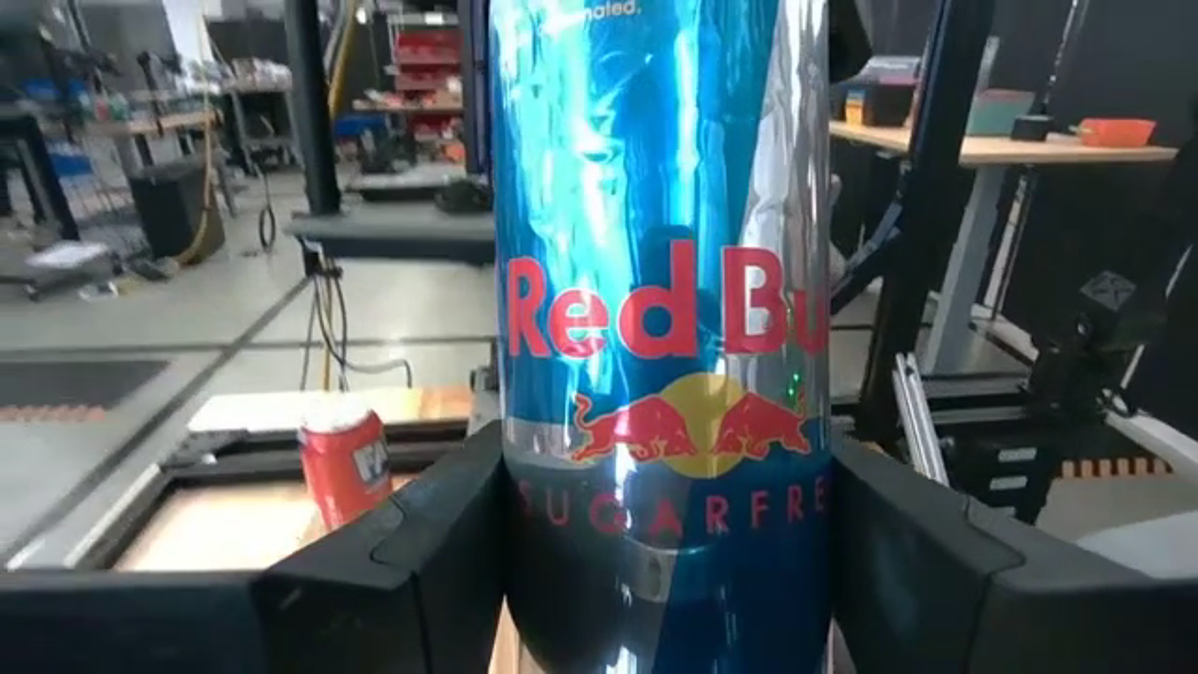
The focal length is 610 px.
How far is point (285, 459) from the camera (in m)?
0.602
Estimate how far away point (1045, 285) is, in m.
2.466
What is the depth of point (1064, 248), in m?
2.356
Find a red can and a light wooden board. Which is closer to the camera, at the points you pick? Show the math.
Red can: at (343, 439), depth ≈ 47.2 cm
Light wooden board: at (983, 150), depth ≈ 184.1 cm
Comparison: 47.2 < 184.1
Closer to the camera: red can
